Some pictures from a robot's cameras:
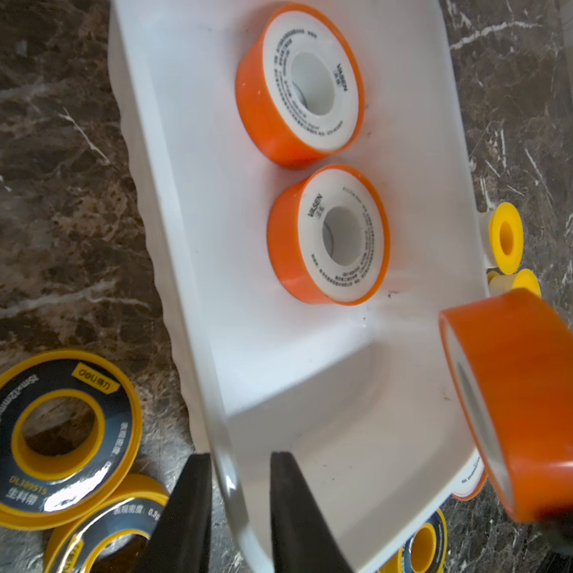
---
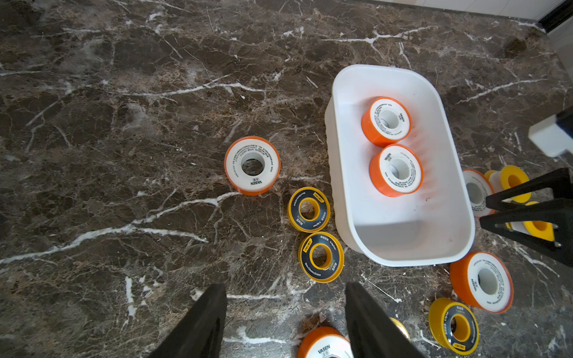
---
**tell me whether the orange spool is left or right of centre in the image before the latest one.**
Right.

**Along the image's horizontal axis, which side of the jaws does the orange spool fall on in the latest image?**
Right.

